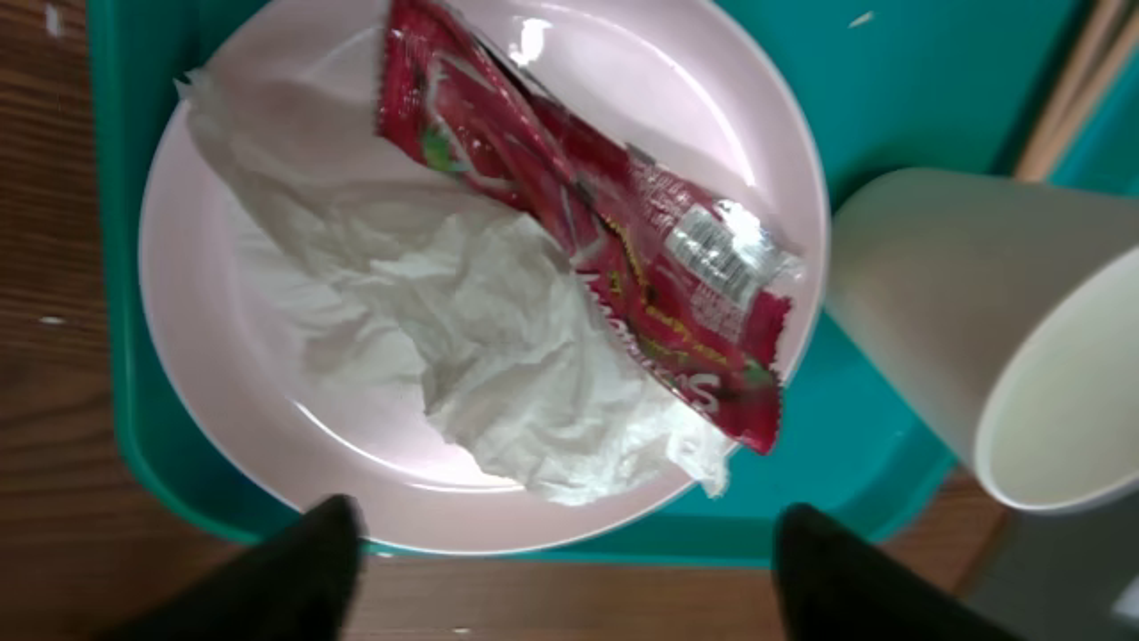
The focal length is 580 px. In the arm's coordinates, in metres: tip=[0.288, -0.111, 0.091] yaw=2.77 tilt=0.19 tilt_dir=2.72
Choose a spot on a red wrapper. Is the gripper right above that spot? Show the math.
Red wrapper: pixel (678, 259)
Where the gripper would land: (525, 357)
Error right in the image ≈ 0.038 m
Error up in the image ≈ 0.022 m
Image right, in the arm's axes = (cos(yaw), sin(yaw)) = (cos(2.77), sin(2.77)) = (-0.932, 0.363)
Image up, in the arm's axes = (-sin(yaw), cos(yaw)) = (-0.363, -0.932)
Move = error right × image right + error up × image up = 0.038 × (-0.932, 0.363) + 0.022 × (-0.363, -0.932) = (-0.043, -0.007) m
Target = tip + move = (0.288, -0.111) + (-0.043, -0.007) = (0.245, -0.118) m
Length of the move = √((-0.043)² + (-0.007)²) = 0.044 m
Lined up (within 0.02 m)? 0.044 ≥ 0.02, so no
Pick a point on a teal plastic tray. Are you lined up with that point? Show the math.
Teal plastic tray: pixel (915, 73)
Where the gripper would land: (525, 357)
Error right in the image ≈ 0.121 m
Error up in the image ≈ 0.063 m
Image right, in the arm's axes = (cos(yaw), sin(yaw)) = (cos(2.77), sin(2.77)) = (-0.932, 0.363)
Image up, in the arm's axes = (-sin(yaw), cos(yaw)) = (-0.363, -0.932)
Move = error right × image right + error up × image up = 0.121 × (-0.932, 0.363) + 0.063 × (-0.363, -0.932) = (-0.136, -0.015) m
Target = tip + move = (0.288, -0.111) + (-0.136, -0.015) = (0.152, -0.126) m
Length of the move = √((-0.136)² + (-0.015)²) = 0.137 m
Lined up (within 0.02 m)? 0.137 ≥ 0.02, so no
